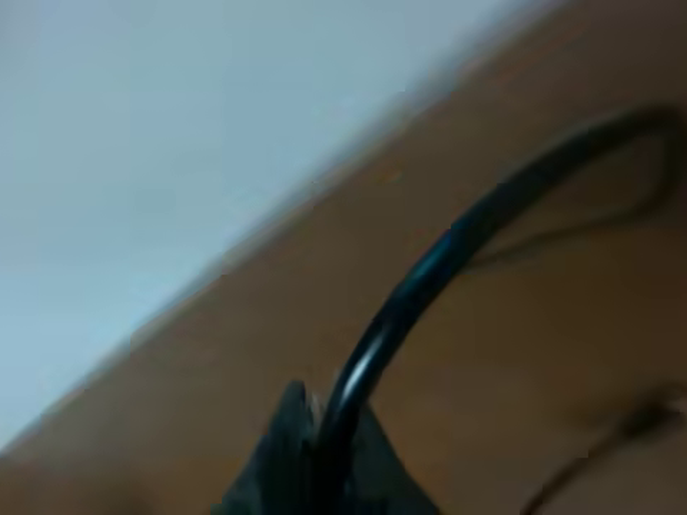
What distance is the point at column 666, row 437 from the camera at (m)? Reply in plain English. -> 0.278m from the camera.
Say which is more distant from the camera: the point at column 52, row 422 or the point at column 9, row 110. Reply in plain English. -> The point at column 52, row 422, it's more distant.
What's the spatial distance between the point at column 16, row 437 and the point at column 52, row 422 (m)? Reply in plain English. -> About 0.161m.
